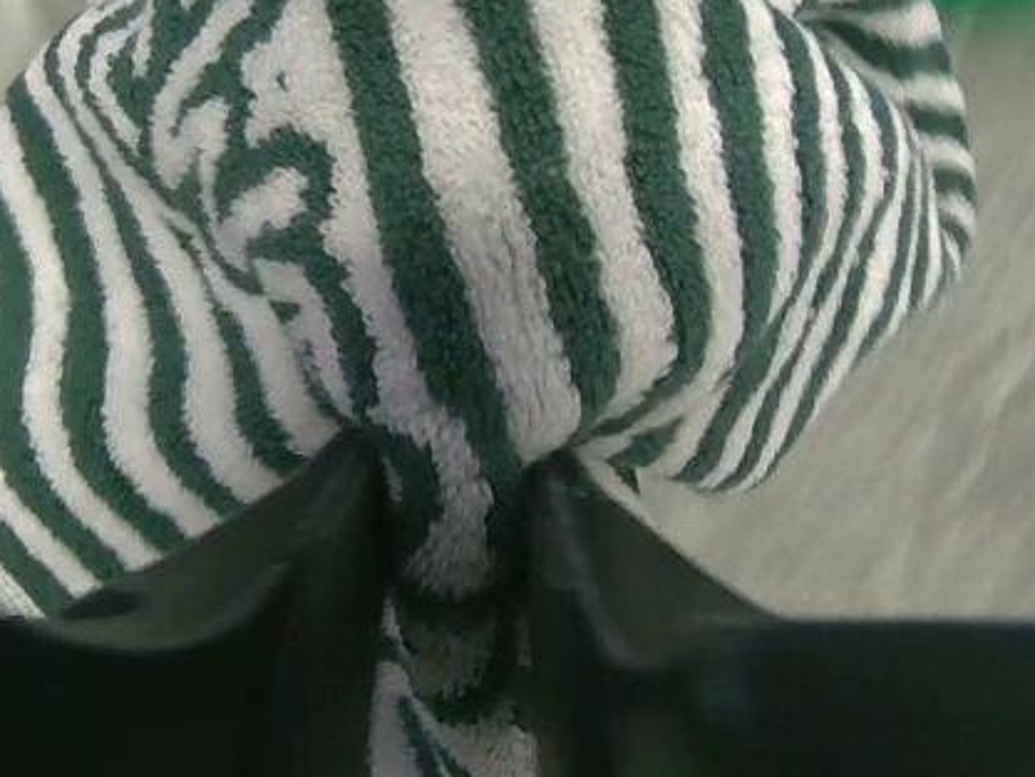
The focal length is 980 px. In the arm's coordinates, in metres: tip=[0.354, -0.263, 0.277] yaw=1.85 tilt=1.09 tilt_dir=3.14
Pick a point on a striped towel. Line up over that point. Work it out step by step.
Striped towel: pixel (452, 135)
Where the gripper would land: (180, 436)
Gap right in the image ≈ -0.016 m (measured parallel to the ground, though from here the point appears right of the landing spot)
Gap up in the image ≈ 0.036 m
Image right, in the arm's axes = (cos(yaw), sin(yaw)) = (cos(1.85), sin(1.85)) = (-0.276, 0.961)
Image up, in the arm's axes = (-sin(yaw), cos(yaw)) = (-0.961, -0.276)
Move = gap right * image right + gap up * image up = -0.016 * (-0.276, 0.961) + 0.036 * (-0.961, -0.276) = (-0.030, -0.025) m
Target = tip + move = (0.354, -0.263) + (-0.030, -0.025) = (0.324, -0.288) m
Length of the move = sqrt((-0.030)^2 + (-0.025)^2) = 0.039 m
Lined up already (within 0.02 m)? 0.039 >= 0.02, so no
